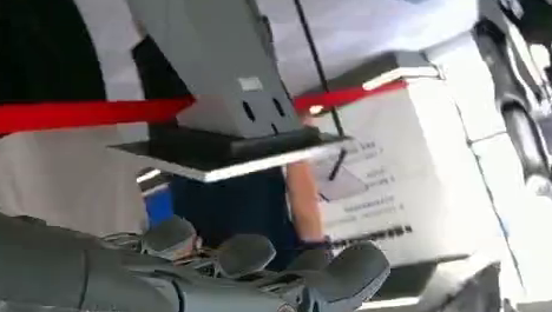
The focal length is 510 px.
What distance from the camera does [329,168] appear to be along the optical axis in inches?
89.60

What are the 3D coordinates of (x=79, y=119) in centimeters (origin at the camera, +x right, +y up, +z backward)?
(-38.1, 7.1, -96.2)

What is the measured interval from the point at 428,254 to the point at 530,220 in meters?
1.090

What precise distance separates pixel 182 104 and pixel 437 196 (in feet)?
15.949

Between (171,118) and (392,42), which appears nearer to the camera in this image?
(171,118)

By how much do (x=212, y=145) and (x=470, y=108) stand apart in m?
5.569

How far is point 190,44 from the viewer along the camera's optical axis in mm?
1080

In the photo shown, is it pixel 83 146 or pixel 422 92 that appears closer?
pixel 83 146

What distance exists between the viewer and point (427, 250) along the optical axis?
5686mm

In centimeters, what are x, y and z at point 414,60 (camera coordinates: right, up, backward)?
(160.3, 112.1, -604.5)

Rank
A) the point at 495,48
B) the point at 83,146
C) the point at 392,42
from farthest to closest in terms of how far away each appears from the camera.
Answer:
1. the point at 392,42
2. the point at 495,48
3. the point at 83,146

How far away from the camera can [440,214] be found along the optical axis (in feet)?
18.273

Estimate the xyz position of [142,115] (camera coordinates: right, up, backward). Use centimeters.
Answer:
(-28.6, 8.6, -106.6)

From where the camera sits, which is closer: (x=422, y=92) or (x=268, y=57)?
(x=268, y=57)

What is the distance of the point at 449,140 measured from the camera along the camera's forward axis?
584.9 centimetres

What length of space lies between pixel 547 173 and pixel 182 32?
133.0cm

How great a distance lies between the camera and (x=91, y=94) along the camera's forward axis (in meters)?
1.171

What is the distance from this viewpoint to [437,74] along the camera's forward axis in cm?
606.0

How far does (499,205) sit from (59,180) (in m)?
5.650

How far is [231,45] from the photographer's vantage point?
1.127 m

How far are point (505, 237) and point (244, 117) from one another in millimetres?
5473

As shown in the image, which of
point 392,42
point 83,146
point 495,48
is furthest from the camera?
point 392,42

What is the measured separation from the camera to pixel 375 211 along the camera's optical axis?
5947mm
